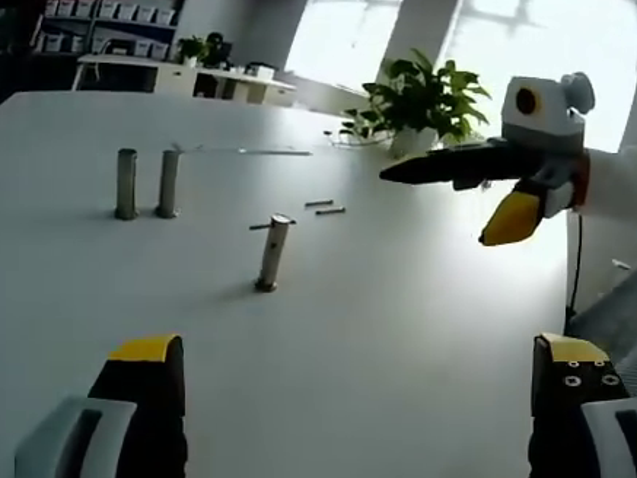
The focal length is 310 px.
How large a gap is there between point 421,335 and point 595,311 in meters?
0.254

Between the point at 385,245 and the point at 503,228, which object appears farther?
the point at 385,245

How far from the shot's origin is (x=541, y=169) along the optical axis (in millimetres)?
192

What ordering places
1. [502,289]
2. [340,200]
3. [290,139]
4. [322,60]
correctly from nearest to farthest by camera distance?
[502,289]
[340,200]
[290,139]
[322,60]

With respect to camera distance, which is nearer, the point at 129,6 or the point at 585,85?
the point at 585,85

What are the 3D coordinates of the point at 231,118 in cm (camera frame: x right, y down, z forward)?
(-24.2, -31.6, 76.4)

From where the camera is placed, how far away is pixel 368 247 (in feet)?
1.176

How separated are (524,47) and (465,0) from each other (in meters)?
0.778

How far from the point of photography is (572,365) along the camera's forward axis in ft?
0.223

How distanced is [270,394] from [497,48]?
2916 millimetres

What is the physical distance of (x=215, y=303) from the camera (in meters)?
0.215

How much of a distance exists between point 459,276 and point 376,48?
3360mm

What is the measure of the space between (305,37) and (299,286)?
4469mm

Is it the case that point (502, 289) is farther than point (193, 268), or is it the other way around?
point (502, 289)

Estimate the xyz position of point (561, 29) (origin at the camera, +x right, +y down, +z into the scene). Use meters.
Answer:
(1.958, -1.667, 1.473)

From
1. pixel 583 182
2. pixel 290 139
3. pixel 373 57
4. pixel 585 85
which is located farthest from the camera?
pixel 373 57

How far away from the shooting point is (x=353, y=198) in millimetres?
488

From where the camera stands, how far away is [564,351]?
0.251ft

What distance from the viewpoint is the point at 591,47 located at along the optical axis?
1.340 meters

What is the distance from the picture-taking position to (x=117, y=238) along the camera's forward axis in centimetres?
23.5

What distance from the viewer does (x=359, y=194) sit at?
20.25 inches

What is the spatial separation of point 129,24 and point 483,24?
497.6cm

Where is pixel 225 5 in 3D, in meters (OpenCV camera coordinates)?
(-1.784, -3.996, 4.090)
